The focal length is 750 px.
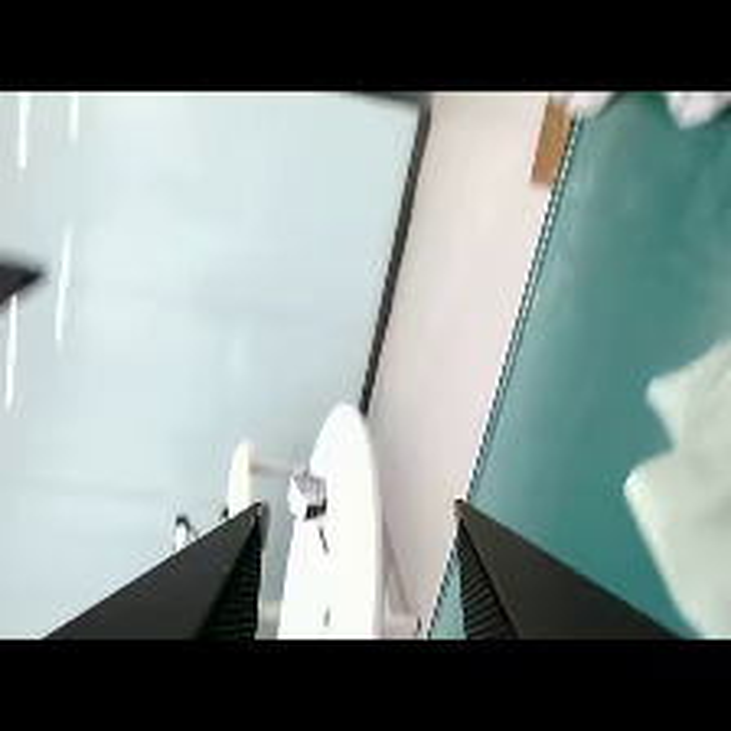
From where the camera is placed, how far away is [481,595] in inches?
5.64

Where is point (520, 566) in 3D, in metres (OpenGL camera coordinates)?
(0.035, -0.028, -0.130)

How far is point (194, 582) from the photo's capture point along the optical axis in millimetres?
125

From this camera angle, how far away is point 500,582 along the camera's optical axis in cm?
12.9

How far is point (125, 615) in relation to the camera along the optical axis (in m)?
0.113

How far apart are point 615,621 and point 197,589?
65mm

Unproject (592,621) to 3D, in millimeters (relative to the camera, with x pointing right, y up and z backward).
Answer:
(40, -31, -109)

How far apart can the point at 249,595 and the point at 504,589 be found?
0.174ft

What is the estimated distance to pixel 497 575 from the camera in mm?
131

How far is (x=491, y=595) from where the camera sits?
13.4 centimetres

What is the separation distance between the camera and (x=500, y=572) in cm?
13.1

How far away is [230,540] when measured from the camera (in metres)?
0.145

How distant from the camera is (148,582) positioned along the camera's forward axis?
125 millimetres

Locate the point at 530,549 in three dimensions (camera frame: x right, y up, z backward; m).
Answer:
(0.039, -0.026, -0.138)
